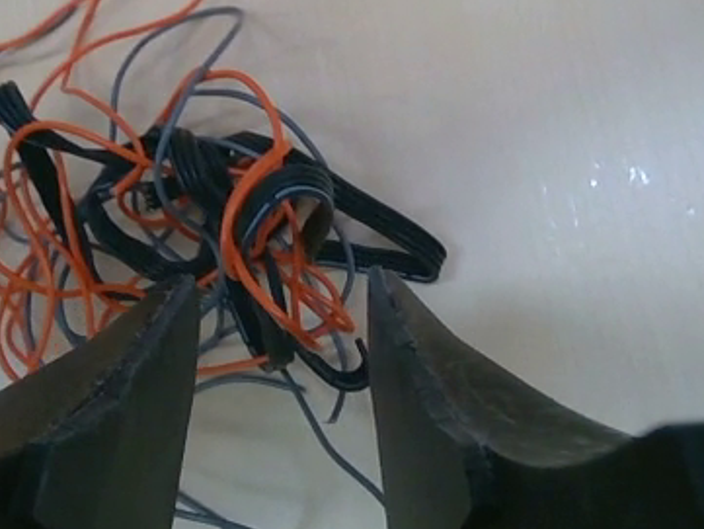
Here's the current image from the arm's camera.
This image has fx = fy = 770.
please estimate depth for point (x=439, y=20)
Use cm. Close to 21.3 centimetres.
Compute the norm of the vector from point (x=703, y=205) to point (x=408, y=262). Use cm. About 7.6 centimetres apart.
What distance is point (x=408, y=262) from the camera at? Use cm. The camera is 20.8 centimetres from point (x=408, y=262).
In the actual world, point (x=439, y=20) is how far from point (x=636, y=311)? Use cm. About 9.4 centimetres.
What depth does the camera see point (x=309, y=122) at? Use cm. 22.0 centimetres or so.
